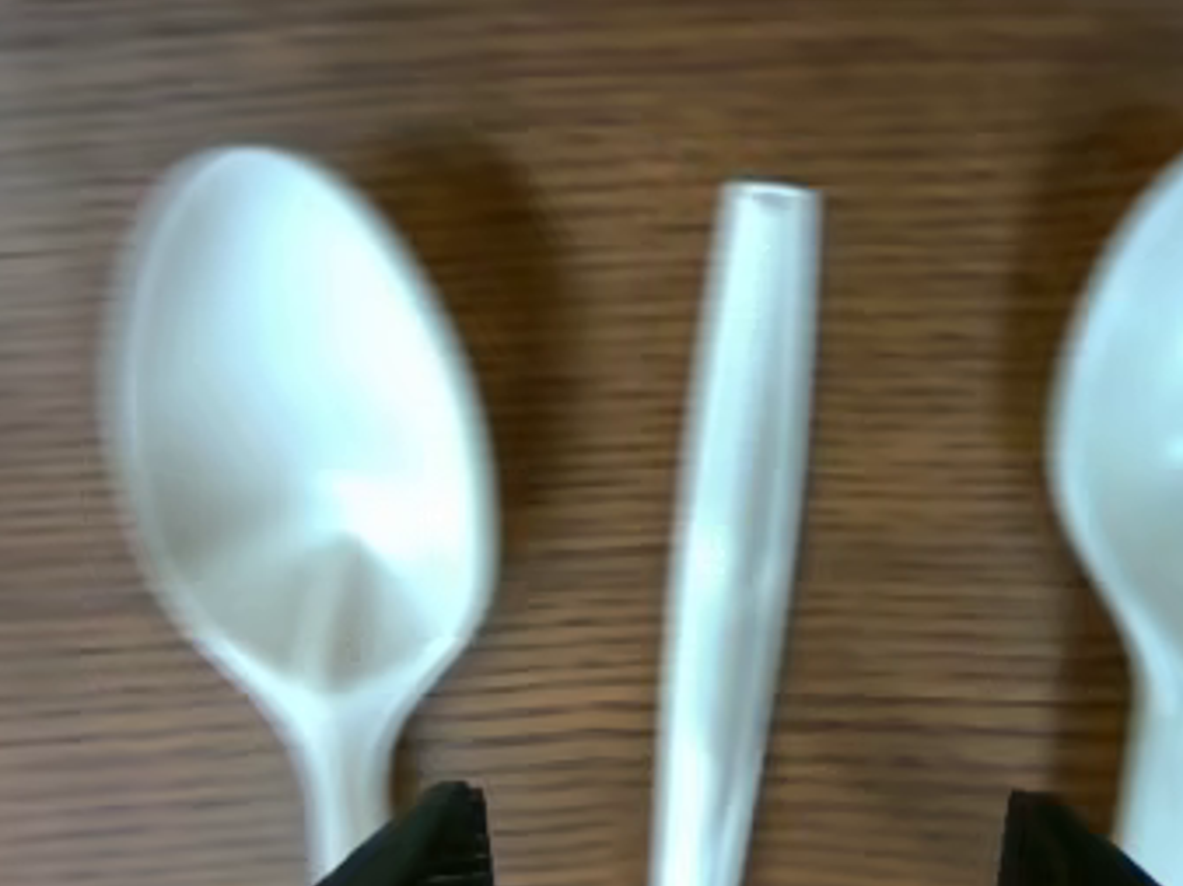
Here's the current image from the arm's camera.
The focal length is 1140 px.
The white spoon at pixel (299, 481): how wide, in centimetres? Probably around 3.9 cm.
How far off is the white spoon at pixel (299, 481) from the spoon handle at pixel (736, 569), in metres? That's roughly 0.047 m.
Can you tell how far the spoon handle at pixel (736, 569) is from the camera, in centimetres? Roughly 12.7 cm.
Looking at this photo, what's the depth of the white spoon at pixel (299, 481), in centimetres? Its depth is about 11.5 cm.
